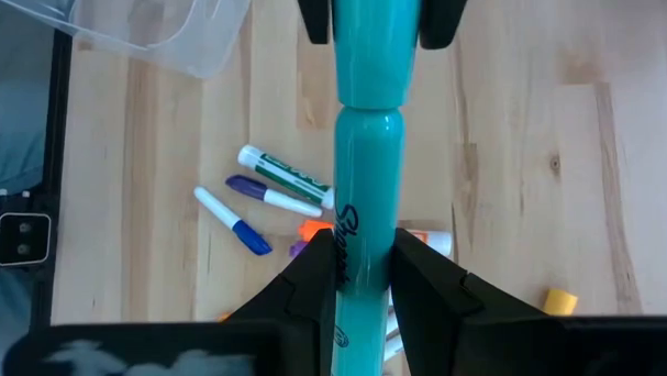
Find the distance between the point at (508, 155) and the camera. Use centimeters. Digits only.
29.5
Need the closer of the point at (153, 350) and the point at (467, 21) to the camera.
point at (153, 350)
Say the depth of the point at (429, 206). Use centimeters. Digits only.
29.8
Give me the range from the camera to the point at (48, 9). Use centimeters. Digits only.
32.4
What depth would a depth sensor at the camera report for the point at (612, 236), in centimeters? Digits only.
27.9
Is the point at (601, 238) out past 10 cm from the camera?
yes
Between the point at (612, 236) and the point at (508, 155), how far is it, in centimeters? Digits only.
10.1
